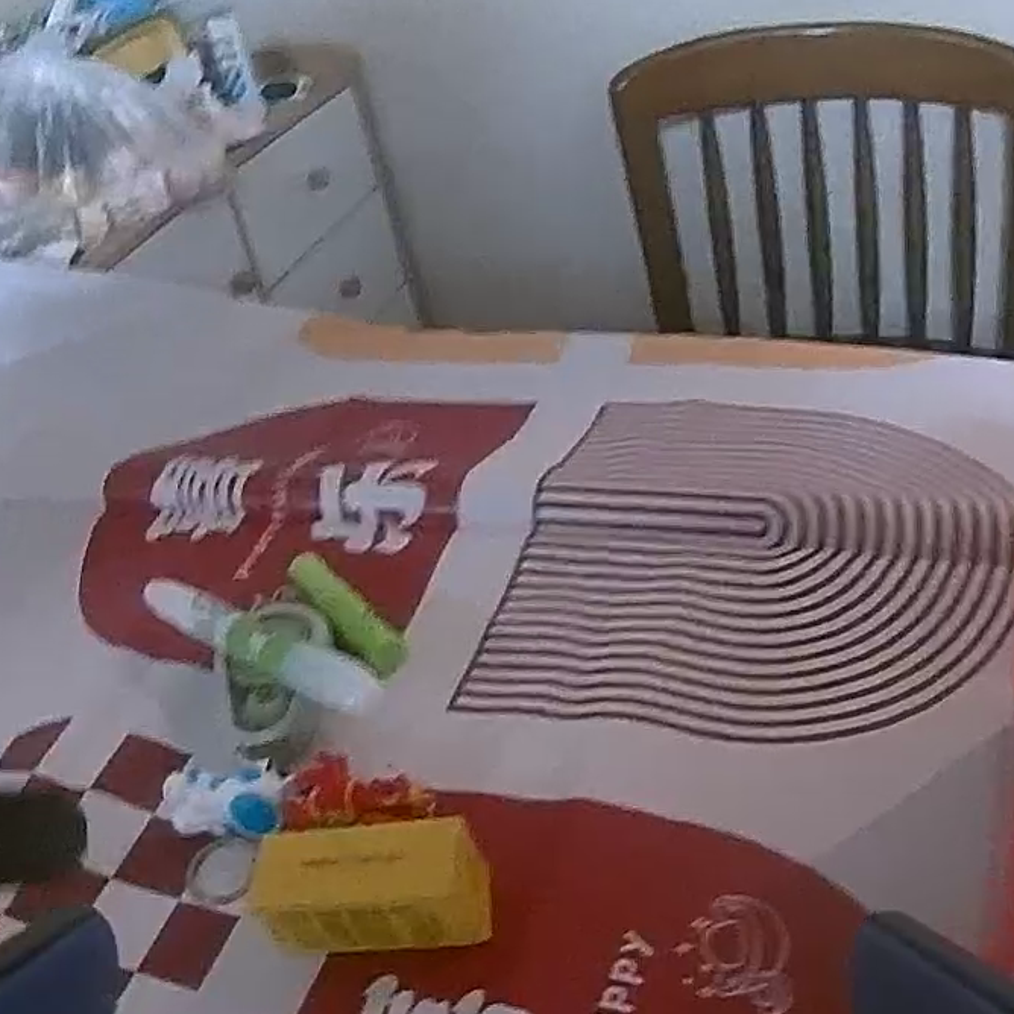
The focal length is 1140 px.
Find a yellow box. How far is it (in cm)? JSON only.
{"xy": [406, 884], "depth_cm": 34.6}
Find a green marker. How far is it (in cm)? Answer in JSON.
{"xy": [363, 630], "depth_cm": 47.0}
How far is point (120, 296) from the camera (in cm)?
78.8
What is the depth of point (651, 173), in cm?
109.7
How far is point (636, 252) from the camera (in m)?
1.264
